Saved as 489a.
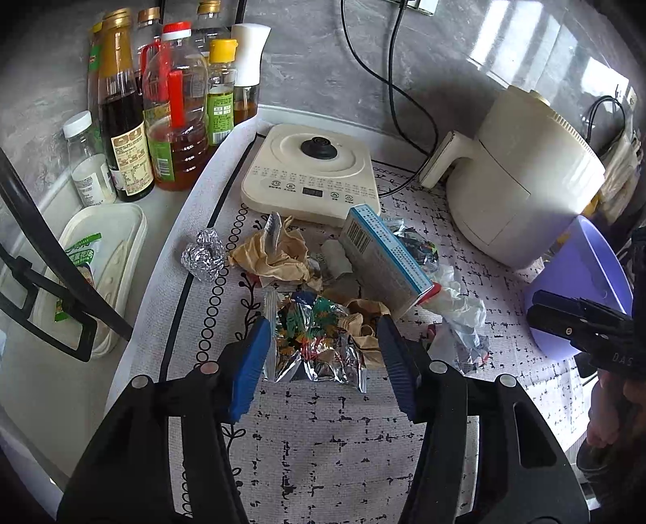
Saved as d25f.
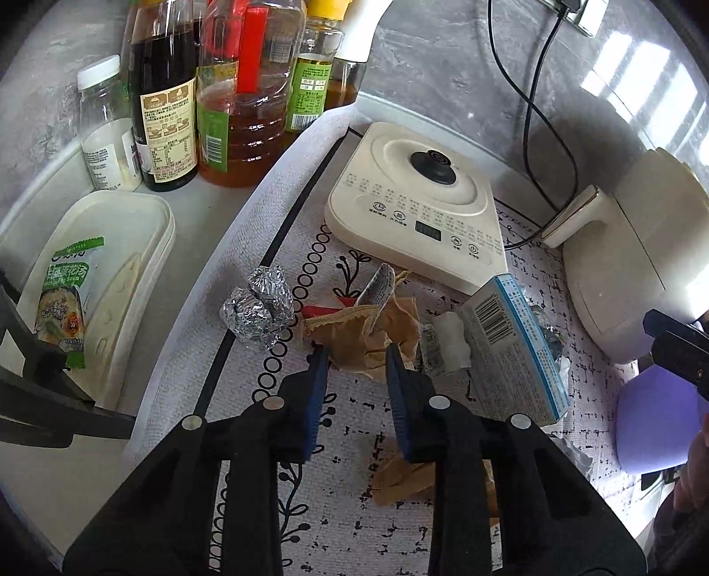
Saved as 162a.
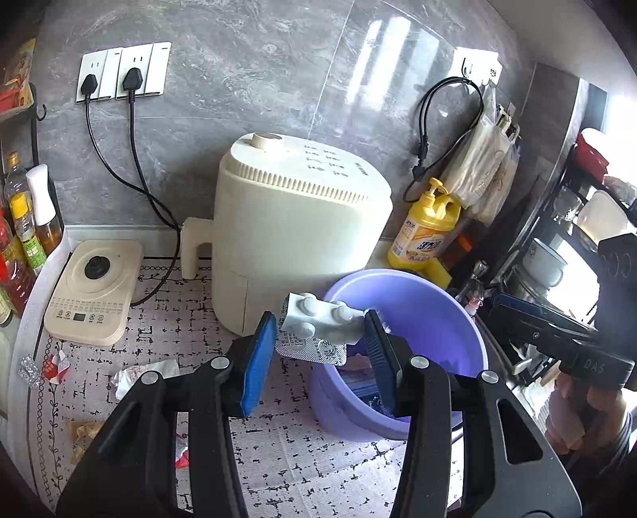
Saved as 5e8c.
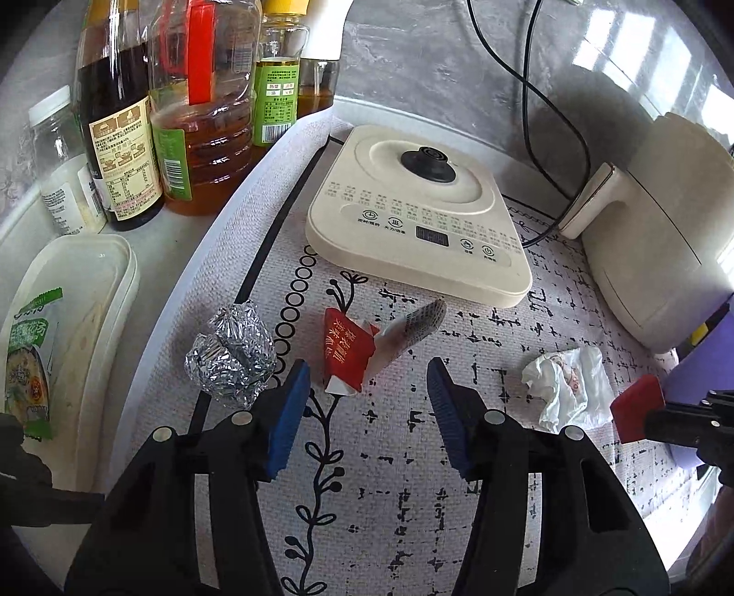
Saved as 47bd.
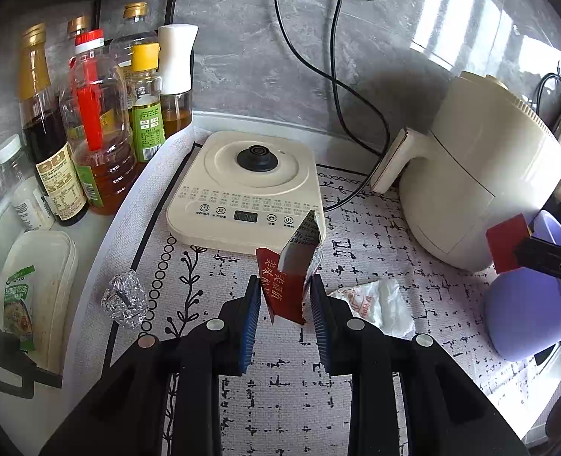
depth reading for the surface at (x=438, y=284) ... 25.4 centimetres
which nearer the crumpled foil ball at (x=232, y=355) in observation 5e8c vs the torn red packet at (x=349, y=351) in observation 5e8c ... the crumpled foil ball
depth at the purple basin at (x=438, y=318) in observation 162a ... 27.9 centimetres
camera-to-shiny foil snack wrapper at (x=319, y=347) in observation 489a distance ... 18.2 centimetres
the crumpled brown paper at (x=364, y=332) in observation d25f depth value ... 11.4 centimetres
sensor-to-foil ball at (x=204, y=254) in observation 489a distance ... 19.2 centimetres
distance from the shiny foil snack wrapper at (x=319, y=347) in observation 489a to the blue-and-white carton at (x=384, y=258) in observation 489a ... 9.1 centimetres
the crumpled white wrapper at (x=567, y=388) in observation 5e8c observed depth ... 14.7 centimetres
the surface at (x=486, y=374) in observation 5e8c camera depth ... 16.2 centimetres
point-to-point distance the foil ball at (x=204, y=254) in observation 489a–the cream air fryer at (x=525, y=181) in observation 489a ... 37.7 centimetres
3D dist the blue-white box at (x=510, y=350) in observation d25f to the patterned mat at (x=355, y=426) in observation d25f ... 10.6 centimetres
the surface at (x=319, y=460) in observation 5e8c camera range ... 11.5 centimetres
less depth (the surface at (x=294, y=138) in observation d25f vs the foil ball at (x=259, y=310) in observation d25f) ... the foil ball at (x=259, y=310) in observation d25f
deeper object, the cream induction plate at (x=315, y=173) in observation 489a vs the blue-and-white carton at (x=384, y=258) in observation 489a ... the cream induction plate
